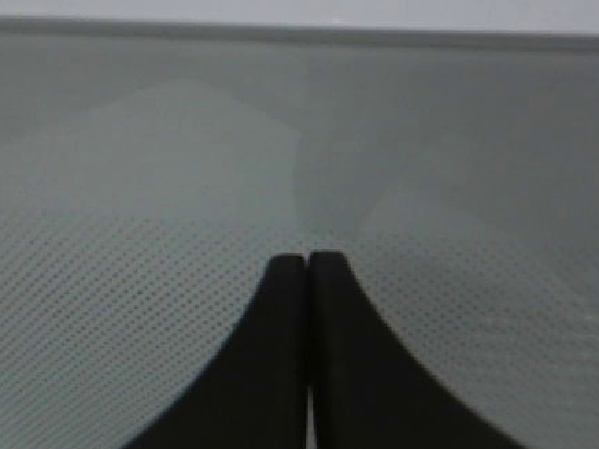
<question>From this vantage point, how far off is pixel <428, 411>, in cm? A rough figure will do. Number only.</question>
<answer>7</answer>
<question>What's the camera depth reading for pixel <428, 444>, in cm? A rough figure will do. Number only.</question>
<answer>7</answer>
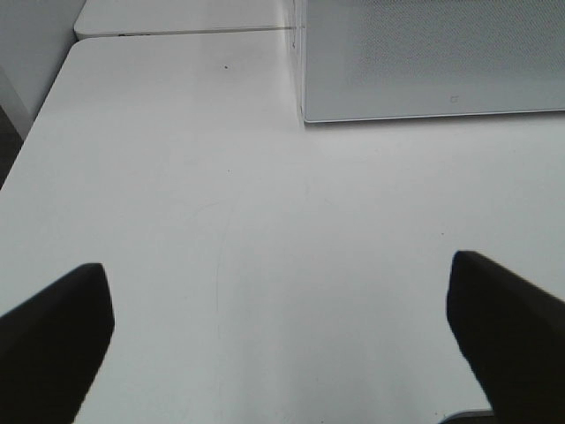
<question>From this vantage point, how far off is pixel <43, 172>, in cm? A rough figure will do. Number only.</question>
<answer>51</answer>
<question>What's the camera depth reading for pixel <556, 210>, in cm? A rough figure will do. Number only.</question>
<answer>43</answer>
